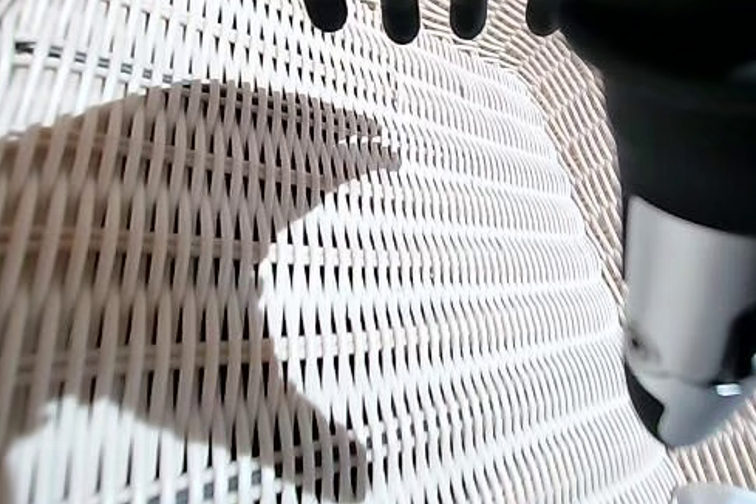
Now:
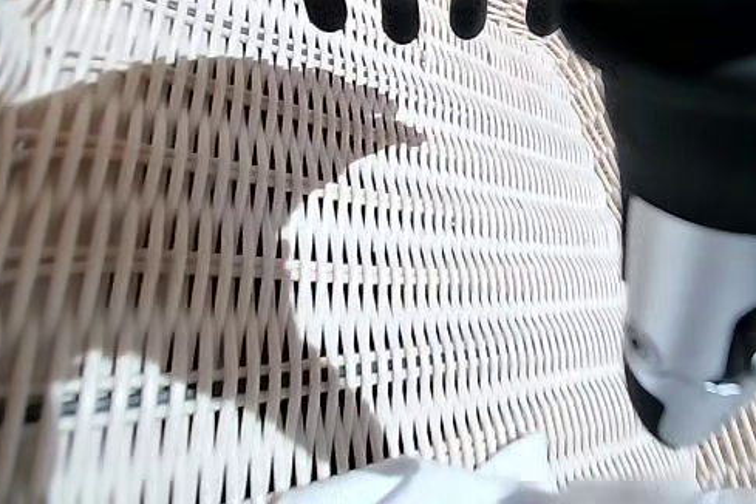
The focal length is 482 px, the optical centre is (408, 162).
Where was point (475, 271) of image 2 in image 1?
[455, 323]
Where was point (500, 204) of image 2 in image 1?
[478, 246]
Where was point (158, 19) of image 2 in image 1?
[111, 85]
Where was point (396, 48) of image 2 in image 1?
[367, 91]
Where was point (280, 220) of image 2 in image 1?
[248, 293]
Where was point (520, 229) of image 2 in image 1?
[500, 270]
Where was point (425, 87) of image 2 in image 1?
[398, 128]
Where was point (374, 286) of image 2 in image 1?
[351, 353]
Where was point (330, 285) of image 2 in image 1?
[303, 358]
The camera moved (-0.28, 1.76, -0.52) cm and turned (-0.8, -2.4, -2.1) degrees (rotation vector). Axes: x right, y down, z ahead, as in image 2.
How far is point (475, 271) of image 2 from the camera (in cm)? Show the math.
In image 1: (455, 323)
Lens distortion: small
Corrected for the turn = (455, 323) rotated by (0.8, 2.4, 2.1) degrees = (469, 318)
Parallax in y = 318 - 271 = 47 px
Pixels from centre = 318 - 162 = 156 px
Depth = (focal length · move down - pixels from centre · move ahead) / parallax = (482 · 1.76 - 156 · (-0.52)) / 47 = (848.32 - (-81.12)) / 47 = 929.44 / 47 = 19.8 cm
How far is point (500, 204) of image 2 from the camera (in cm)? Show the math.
In image 1: (478, 246)
Lens distortion: small
Corrected for the turn = (478, 246) rotated by (0.8, 2.4, 2.1) degrees = (496, 243)
Parallax in y = 243 - 204 = 39 px
Pixels from centre = 243 - 162 = 81 px
Depth = (focal length · move down - pixels from centre · move ahead) / parallax = (482 · 1.76 - 81 · (-0.52)) / 39 = (848.32 - (-42.12)) / 39 = 890.44 / 39 = 22.8 cm
